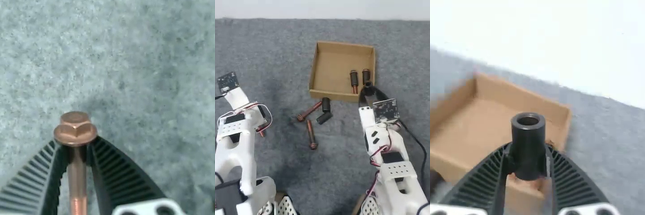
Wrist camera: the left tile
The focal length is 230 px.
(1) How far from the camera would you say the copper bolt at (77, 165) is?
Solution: 11.8 cm
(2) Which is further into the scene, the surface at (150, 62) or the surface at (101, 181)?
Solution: the surface at (150, 62)
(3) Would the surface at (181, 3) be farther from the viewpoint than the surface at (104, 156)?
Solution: yes
